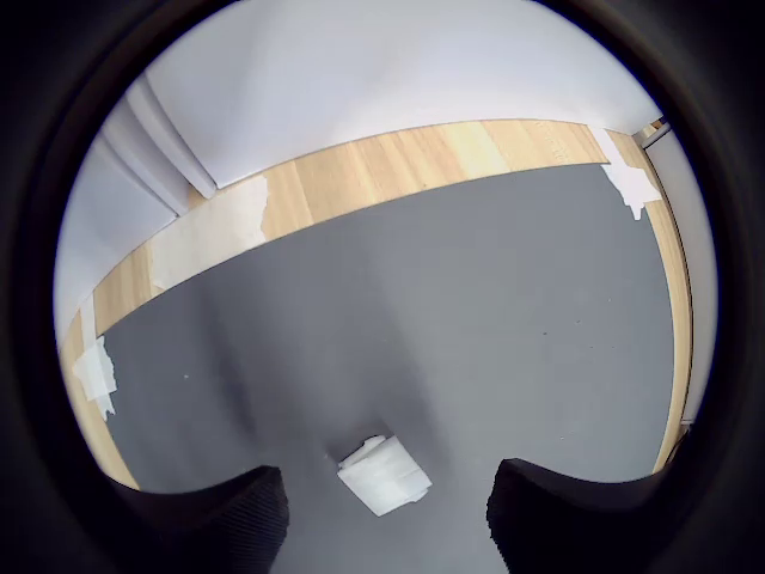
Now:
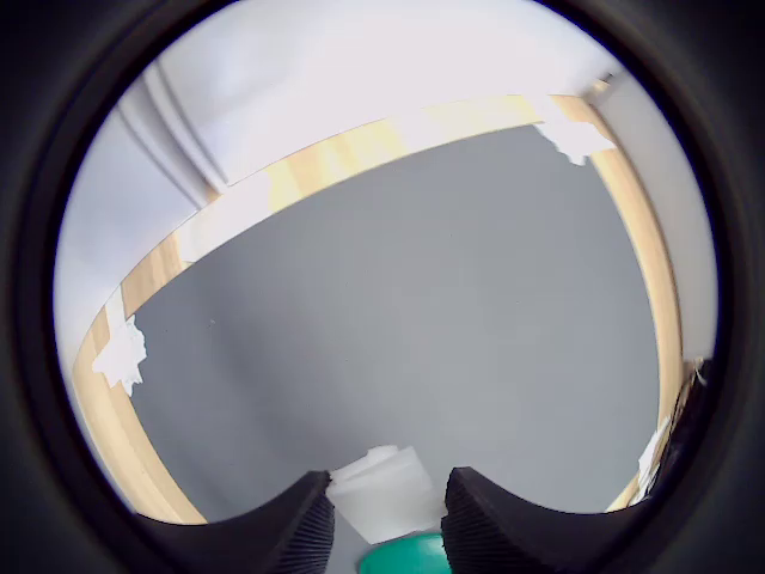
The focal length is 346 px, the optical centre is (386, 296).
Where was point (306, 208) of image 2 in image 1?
[317, 240]
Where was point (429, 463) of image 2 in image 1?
[431, 545]
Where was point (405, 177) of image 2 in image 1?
[457, 213]
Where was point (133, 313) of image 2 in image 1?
[102, 334]
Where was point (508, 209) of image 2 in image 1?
[571, 272]
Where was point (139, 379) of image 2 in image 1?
[111, 409]
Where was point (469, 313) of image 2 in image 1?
[510, 402]
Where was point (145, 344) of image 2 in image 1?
[114, 375]
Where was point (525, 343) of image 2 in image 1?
[559, 432]
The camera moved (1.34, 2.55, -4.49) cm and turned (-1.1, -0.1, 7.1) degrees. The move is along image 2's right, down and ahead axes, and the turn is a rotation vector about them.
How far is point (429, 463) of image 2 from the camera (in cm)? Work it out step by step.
Same point in image 1: (431, 545)
Lens distortion: too large to triangulate
Depth ~ 15.7 cm
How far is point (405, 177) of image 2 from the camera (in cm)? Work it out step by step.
Same point in image 1: (457, 213)
Lens distortion: too large to triangulate
Depth ~ 17.3 cm
